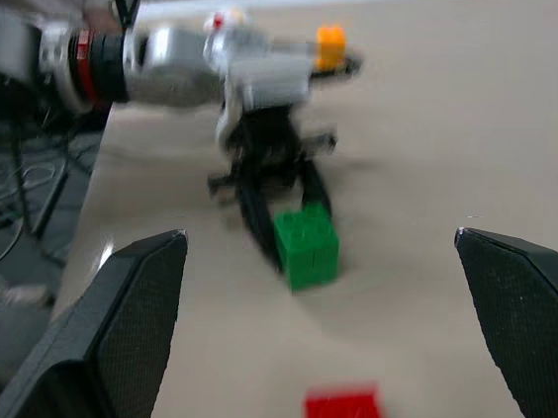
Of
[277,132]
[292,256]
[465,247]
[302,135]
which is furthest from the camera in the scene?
[302,135]

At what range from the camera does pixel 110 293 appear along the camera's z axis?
6.7 cm

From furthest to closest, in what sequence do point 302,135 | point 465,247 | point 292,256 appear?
point 302,135
point 292,256
point 465,247

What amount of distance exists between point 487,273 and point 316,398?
0.312ft

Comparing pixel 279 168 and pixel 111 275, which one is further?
pixel 279 168

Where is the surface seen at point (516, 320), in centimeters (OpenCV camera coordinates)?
(4.7, 2.2, 7.7)

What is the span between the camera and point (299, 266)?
222 mm

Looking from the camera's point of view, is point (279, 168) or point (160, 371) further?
point (279, 168)

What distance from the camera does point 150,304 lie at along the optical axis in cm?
7.6

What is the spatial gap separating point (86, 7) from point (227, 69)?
1.182m

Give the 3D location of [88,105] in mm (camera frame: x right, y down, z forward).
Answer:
(-149, -82, 307)

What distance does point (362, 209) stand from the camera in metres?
0.287

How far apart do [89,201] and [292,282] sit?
7.51 inches

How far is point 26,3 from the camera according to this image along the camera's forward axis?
1012 mm

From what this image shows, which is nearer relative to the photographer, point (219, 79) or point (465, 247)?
point (465, 247)

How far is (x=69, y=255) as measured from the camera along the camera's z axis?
0.277 meters

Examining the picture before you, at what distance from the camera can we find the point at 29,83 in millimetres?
280

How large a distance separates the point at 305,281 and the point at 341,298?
0.024 m

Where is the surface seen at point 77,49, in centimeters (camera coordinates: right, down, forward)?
(-14.8, -11.7, 28.6)

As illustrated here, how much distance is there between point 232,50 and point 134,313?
23.8 centimetres

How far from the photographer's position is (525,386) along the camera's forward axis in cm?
7.4

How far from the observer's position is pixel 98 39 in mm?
290

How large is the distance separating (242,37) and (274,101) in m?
0.074
